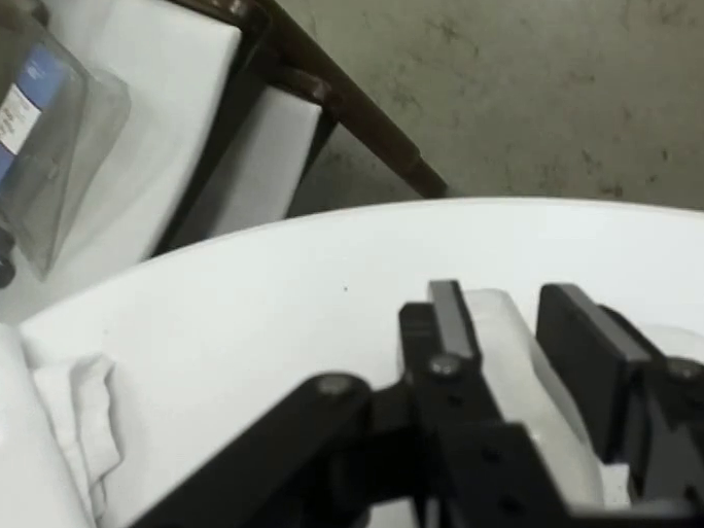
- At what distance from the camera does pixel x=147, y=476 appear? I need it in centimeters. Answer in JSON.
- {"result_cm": 33.9}
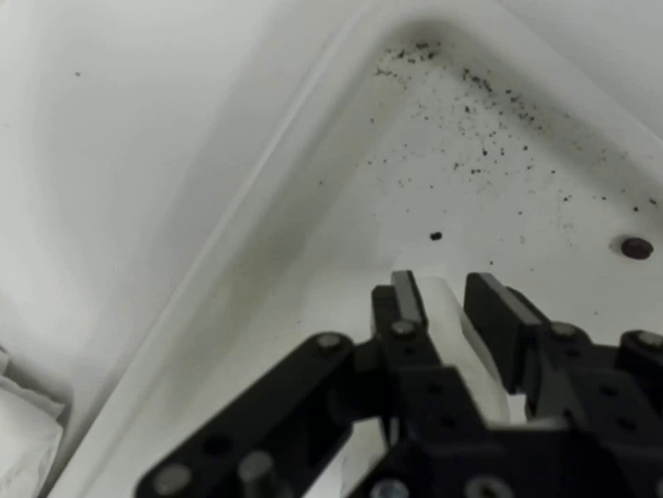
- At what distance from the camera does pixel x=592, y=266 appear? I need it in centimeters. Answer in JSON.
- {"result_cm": 20.5}
